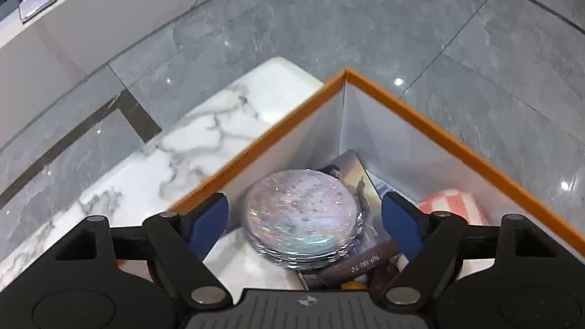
width across the glittery round compact at (304, 221) = 6.5 cm.
farther from camera (the orange-rimmed white cardboard box at (397, 142) vs the glittery round compact at (304, 221)) = The orange-rimmed white cardboard box.
the glittery round compact at (304, 221) to the orange-rimmed white cardboard box at (397, 142) dist = 8.5 cm.
